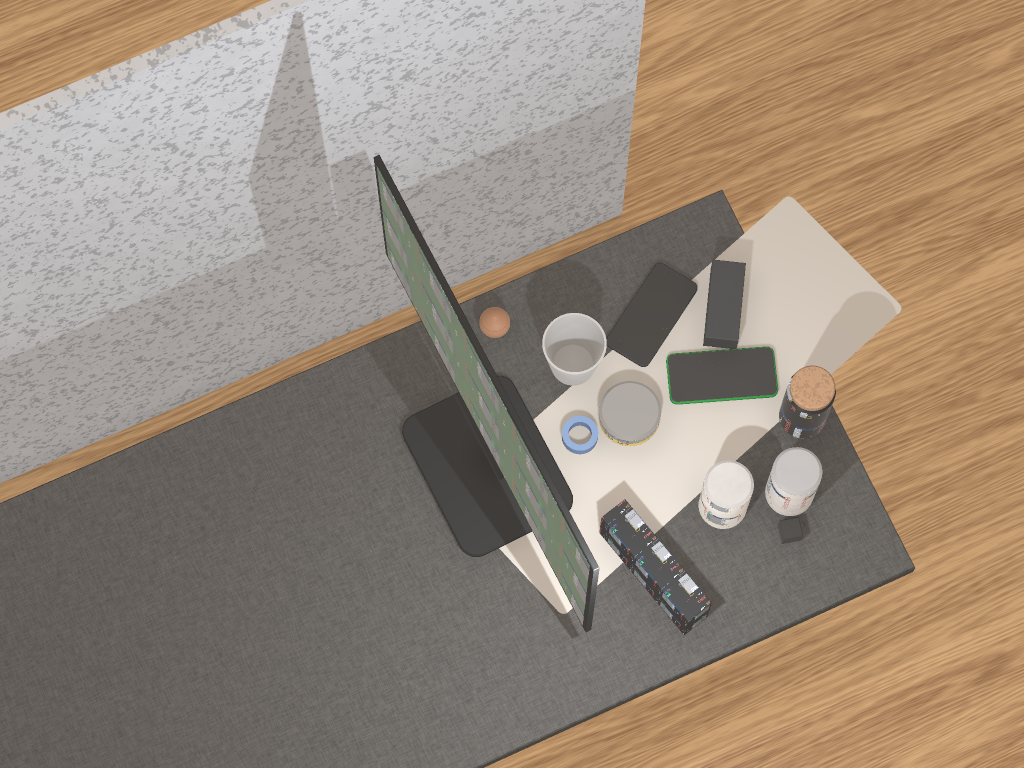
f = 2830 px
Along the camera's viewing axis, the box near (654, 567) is 12ft out.
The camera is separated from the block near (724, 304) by 13ft.
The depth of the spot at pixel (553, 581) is 13ft.
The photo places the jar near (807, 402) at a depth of 12ft.
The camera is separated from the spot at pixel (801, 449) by 12ft.
